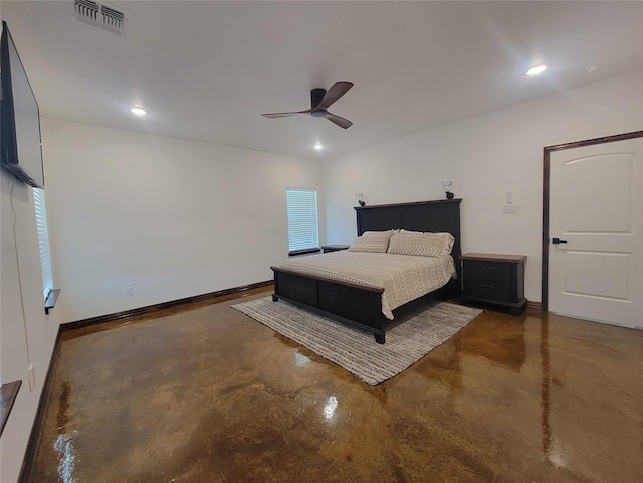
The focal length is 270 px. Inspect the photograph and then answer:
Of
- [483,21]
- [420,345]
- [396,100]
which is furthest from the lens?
[396,100]

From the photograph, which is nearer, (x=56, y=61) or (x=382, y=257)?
(x=56, y=61)

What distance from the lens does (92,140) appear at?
3.49 meters

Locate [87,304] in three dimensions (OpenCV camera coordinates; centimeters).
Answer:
(-306, 82, 350)

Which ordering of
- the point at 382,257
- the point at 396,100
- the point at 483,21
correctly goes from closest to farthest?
1. the point at 483,21
2. the point at 396,100
3. the point at 382,257

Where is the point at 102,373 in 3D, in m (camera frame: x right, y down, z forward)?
(-1.93, 1.16, 2.35)

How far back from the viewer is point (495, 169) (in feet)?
11.9

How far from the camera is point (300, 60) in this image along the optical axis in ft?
7.43

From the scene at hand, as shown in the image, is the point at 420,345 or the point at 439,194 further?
the point at 439,194

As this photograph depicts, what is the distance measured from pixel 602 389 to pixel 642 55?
114 inches

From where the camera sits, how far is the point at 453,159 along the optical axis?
4031 millimetres

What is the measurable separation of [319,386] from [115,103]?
139 inches

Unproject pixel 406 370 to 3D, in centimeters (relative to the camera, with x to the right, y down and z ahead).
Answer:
(70, 107, 221)

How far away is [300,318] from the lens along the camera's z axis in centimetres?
343

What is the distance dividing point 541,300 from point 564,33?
286 cm

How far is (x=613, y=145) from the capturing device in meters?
2.81

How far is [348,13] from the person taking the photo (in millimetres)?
1755

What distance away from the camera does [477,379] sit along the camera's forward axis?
6.71 feet

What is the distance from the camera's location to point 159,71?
7.65 feet

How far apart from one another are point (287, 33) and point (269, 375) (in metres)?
2.64

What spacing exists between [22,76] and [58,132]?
1.86 metres

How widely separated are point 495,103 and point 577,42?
1.18 m

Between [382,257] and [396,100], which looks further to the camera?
[382,257]
